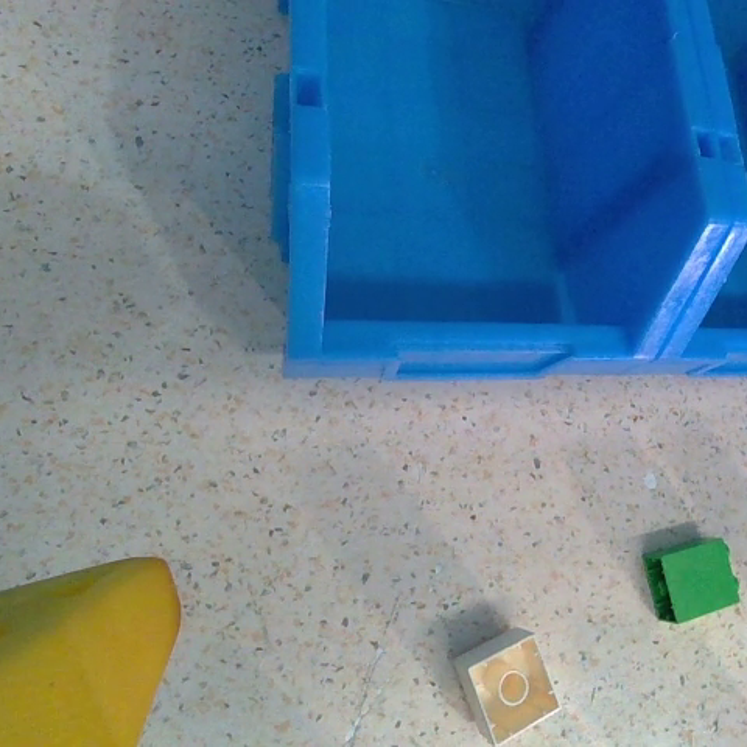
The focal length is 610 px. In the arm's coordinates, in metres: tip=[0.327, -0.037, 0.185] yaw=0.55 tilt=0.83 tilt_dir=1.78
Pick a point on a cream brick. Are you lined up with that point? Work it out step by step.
Cream brick: at (506, 688)
Going straight down, the gripper lands at: (334, 570)
Error right in the image ~ 0.068 m
Error up in the image ~ -0.045 m
Image right, in the arm's axes = (cos(yaw), sin(yaw)) = (cos(0.55), sin(0.55)) = (0.853, 0.523)
Image up, in the arm's axes = (-sin(yaw), cos(yaw)) = (-0.523, 0.853)
Move = error right * image right + error up * image up = 0.068 * (0.853, 0.523) + (-0.045) * (-0.523, 0.853) = (0.082, -0.003) m
New position = tip + move = (0.327, -0.037) + (0.082, -0.003) = (0.409, -0.040) m
Distance to move = sqrt(0.082**2 + (-0.003)**2) = 0.082 m
Lined up (within 0.02 m)? 0.082 >= 0.02, so no
